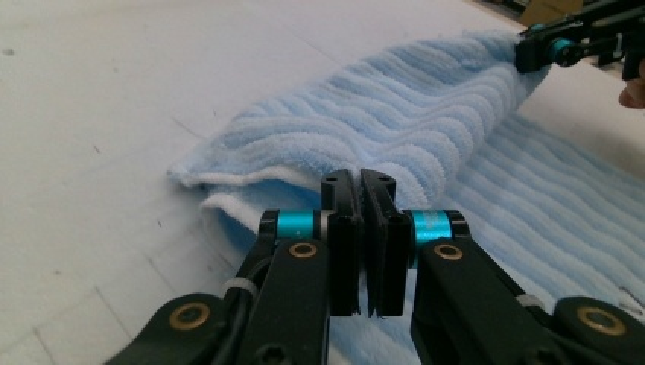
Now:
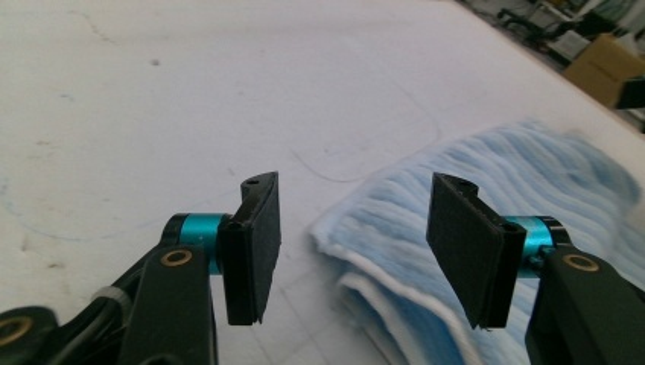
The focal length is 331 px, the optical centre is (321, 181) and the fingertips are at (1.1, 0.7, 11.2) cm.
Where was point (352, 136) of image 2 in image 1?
[246, 95]
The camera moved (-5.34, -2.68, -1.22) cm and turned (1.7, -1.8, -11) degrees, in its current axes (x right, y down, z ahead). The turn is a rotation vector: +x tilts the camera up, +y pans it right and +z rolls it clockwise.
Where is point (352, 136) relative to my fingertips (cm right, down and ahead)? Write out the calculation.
Match in image 1: (246, 95)
Lens distortion: small
Corrected for the turn = (246, 95) rotated by (-1.7, 1.8, 11) degrees = (274, 94)
Parallax in x = 274 - 352 = -78 px
Pixels from centre = 274 - 321 = -47 px
Depth = (focal length × move right - pixels from centre × move ahead) / parallax = (331 × (-5.34) - (-47) × (-1.22)) / (-78) = (-1767.54 - 57.34) / (-78) = -1824.88 / (-78) = 23.4 cm
Right of the camera = (x - centre x) × depth / focal length = (352 - 321) × 23.4 / 331 = 2.2 cm
Down from the camera = (y - centre y) × depth / focal length = (136 - 181) × 23.4 / 331 = -3.2 cm
From the fingertips = (right, down, depth) - fingertips = (2.2, -3.2, 23.4) - (1.1, 0.7, 11.2) = (1.1, -3.9, 12.2) cm
Is that point where the fingertips would close? no
